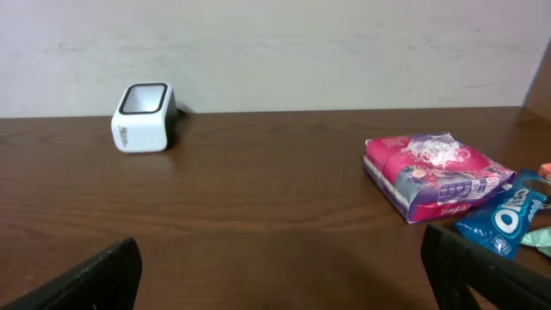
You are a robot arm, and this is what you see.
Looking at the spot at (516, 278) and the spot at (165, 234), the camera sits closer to the spot at (516, 278).
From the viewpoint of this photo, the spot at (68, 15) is 50 cm away.
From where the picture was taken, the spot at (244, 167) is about 44 cm away.
